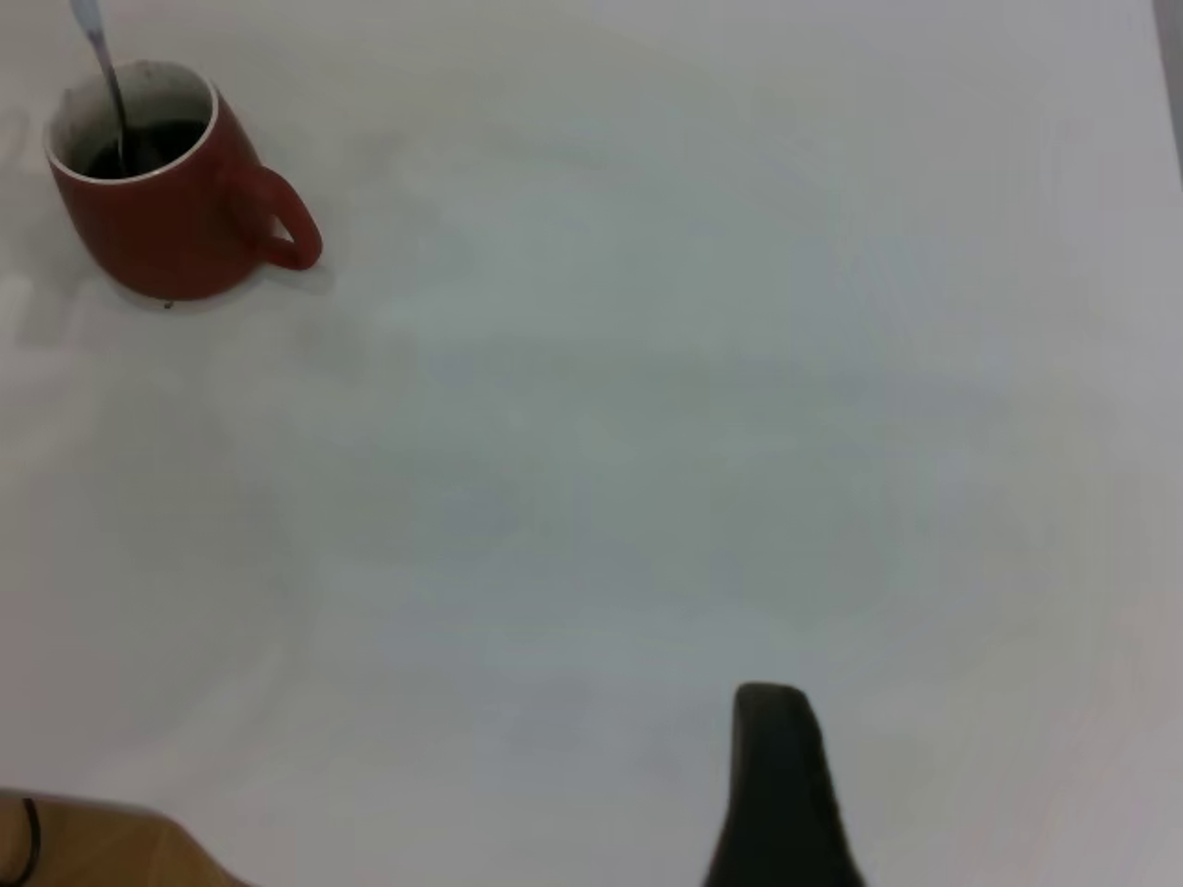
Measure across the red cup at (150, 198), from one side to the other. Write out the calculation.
Actual span ≈ 9.4 cm
Opposite edges: (80, 236), (252, 145)
Apparent span = sqrt((252 - 80)^2 + (236 - 145)^2) = 195 px
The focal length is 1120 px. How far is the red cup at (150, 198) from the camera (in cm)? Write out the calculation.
Depth = focal length * actual span / apparent span = 1120 * 9.4 / 195 = 54.0 cm
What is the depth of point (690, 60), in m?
0.652
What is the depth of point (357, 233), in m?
0.593
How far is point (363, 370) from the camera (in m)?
0.552
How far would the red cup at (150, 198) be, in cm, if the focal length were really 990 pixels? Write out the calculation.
Depth = focal length * actual span / apparent span = 990 * 9.4 / 195 = 47.7 cm
